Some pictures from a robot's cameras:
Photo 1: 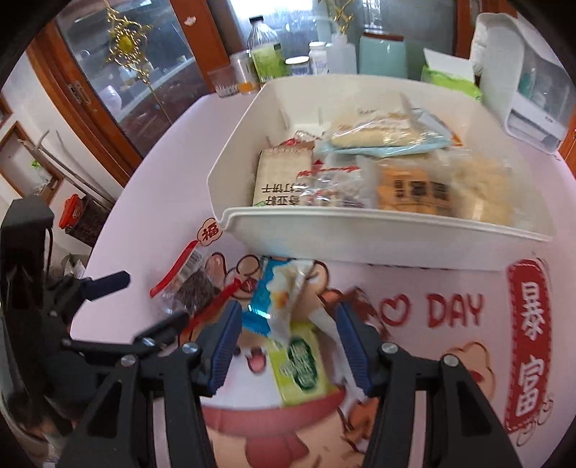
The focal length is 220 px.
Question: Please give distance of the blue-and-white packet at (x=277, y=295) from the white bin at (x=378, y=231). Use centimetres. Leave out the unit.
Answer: 9.0

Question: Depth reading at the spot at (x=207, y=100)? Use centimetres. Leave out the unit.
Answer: 47.5

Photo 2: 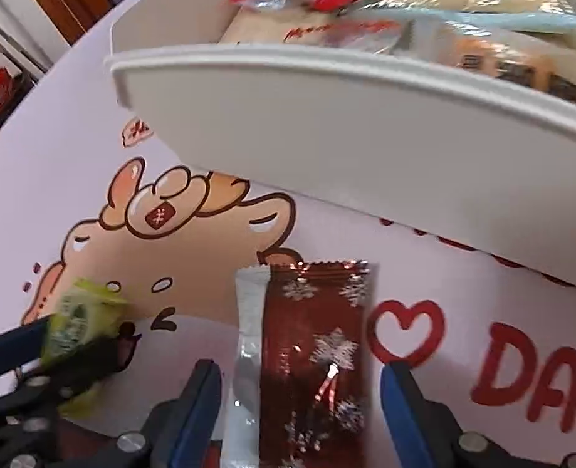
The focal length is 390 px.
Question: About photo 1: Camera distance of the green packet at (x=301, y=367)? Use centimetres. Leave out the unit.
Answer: 14.8

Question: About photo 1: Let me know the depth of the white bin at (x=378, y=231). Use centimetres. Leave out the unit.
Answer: 13.2

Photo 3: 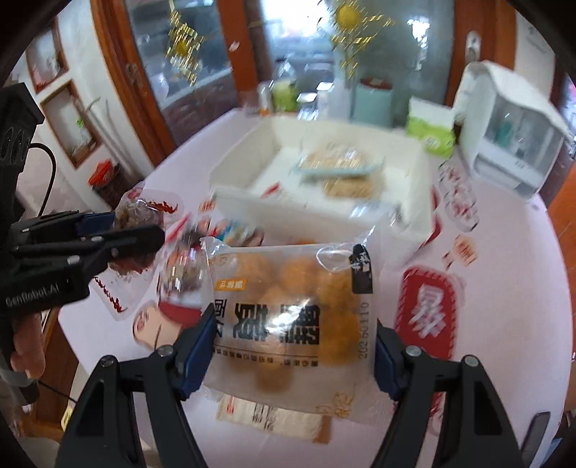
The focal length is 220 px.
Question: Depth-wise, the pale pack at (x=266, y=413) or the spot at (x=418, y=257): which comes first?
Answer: pale pack at (x=266, y=413)

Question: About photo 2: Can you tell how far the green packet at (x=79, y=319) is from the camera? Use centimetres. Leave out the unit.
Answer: 15.5

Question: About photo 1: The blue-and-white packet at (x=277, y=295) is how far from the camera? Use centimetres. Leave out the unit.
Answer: 16.9

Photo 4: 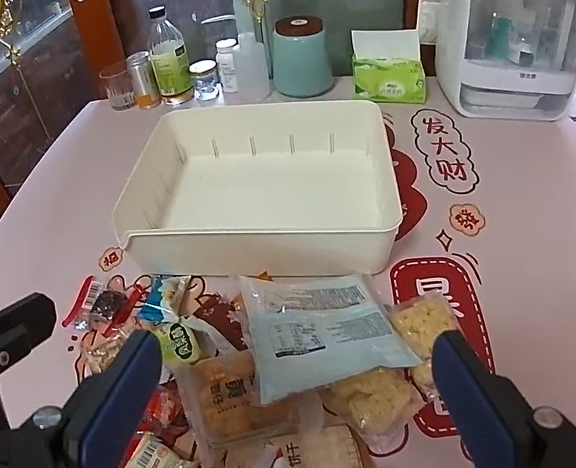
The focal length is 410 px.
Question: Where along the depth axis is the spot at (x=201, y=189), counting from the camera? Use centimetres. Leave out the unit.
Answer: 56.4

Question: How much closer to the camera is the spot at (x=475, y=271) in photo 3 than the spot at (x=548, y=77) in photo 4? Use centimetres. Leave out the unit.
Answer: 27.8

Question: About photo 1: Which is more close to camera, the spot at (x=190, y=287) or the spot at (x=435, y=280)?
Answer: spot at (x=435, y=280)

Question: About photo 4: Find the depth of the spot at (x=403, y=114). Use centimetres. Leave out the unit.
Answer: 65.3

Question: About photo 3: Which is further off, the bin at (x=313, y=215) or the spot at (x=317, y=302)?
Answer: bin at (x=313, y=215)

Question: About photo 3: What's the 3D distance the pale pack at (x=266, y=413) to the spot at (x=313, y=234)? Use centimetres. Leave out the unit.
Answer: 22.4

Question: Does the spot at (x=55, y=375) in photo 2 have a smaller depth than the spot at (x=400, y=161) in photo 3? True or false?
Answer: true

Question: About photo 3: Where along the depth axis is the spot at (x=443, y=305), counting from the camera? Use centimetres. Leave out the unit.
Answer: 23.8

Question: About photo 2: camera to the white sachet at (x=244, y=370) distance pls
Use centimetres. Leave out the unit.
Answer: 12.5

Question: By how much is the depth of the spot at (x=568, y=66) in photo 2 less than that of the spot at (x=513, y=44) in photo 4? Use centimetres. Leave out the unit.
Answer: 41.5

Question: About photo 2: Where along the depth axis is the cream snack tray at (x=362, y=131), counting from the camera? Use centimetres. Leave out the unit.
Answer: 10.9

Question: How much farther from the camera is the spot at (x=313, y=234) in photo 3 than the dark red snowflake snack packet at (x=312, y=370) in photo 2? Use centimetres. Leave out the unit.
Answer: 16.1

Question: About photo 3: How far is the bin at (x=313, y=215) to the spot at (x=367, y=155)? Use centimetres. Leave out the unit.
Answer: 23.6

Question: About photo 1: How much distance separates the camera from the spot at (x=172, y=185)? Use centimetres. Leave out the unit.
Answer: 30.9

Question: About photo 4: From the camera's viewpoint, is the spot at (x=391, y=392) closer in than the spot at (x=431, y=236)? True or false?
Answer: true

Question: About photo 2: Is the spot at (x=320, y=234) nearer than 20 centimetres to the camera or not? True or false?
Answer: true

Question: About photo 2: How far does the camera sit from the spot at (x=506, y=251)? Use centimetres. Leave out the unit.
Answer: 12.7

